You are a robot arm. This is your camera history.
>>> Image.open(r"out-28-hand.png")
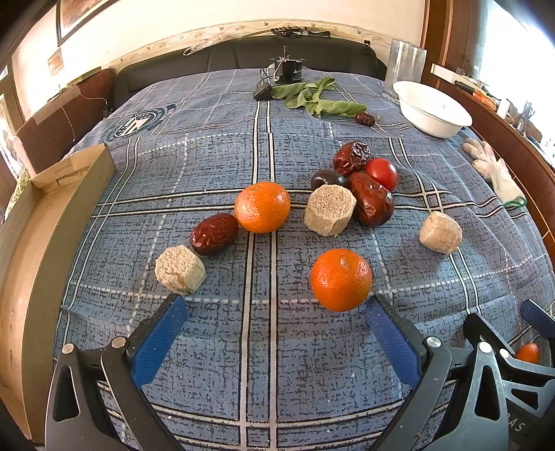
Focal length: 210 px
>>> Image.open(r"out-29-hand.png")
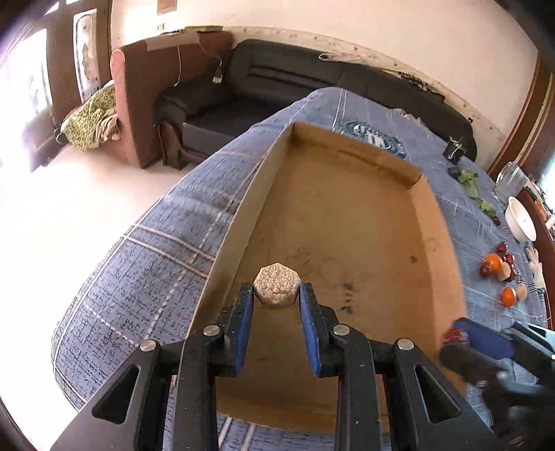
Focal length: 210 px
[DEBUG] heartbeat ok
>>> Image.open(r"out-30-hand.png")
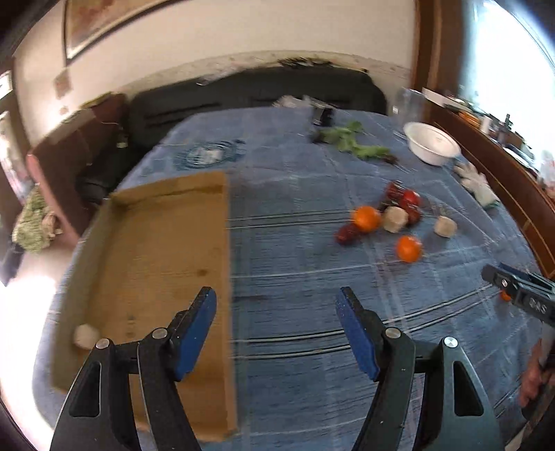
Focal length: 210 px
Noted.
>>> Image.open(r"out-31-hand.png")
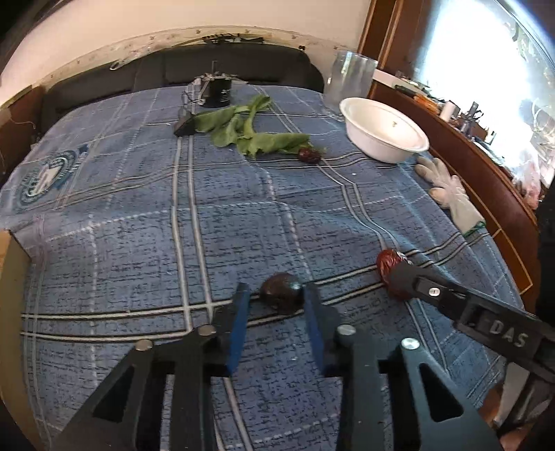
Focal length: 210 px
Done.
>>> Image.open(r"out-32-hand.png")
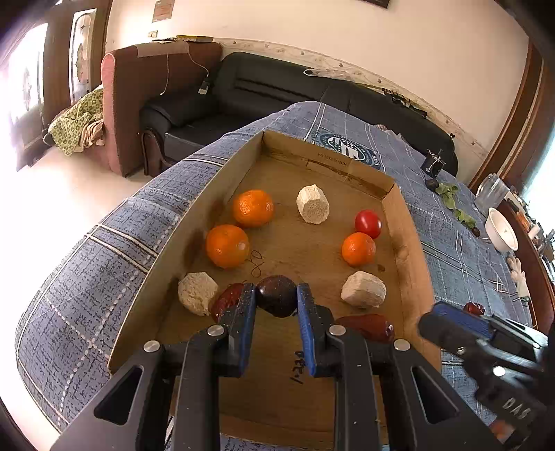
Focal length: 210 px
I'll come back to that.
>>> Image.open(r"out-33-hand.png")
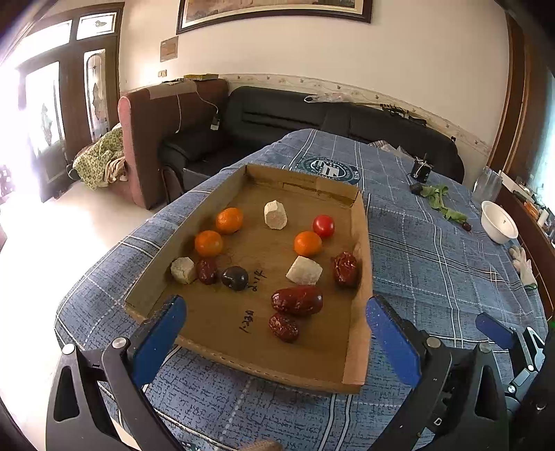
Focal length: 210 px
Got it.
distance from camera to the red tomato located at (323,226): 26.9 centimetres
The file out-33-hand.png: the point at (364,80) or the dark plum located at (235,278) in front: the dark plum located at (235,278)
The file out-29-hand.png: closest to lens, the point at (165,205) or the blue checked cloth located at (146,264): the blue checked cloth located at (146,264)
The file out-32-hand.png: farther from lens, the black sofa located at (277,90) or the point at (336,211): the black sofa located at (277,90)
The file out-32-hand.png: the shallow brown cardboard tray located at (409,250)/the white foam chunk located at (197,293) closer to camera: the white foam chunk
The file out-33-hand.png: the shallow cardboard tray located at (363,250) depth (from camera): 23.8 centimetres
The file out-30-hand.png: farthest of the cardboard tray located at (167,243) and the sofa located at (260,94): the sofa
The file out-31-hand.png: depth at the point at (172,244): 13.3 centimetres
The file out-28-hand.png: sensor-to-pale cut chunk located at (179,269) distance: 10.7 centimetres
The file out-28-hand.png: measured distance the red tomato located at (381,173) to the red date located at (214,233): 13.3 centimetres
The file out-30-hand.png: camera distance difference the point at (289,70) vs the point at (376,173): 71.5 centimetres
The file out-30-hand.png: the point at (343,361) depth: 15.3 centimetres
